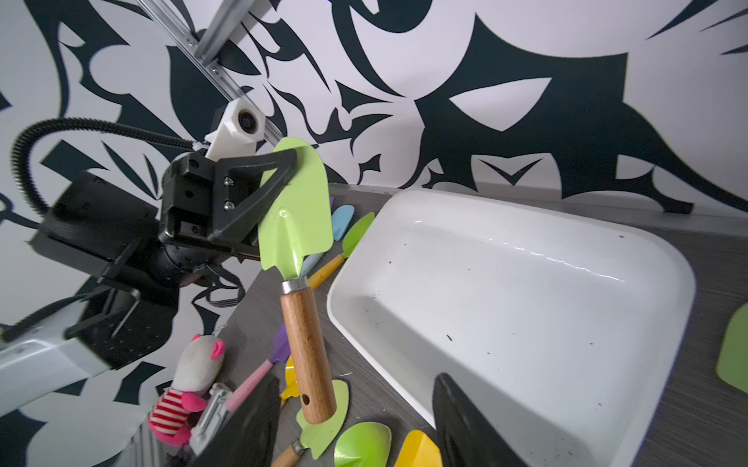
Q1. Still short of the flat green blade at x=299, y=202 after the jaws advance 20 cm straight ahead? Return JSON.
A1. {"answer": false}

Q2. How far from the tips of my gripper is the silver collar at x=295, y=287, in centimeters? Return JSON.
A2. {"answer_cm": 9.0}

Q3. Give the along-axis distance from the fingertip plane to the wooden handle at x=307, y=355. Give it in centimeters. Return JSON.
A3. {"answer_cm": 5.1}

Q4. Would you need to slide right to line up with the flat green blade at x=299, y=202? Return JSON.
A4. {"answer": false}

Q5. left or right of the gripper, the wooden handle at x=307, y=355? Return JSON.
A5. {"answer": "left"}

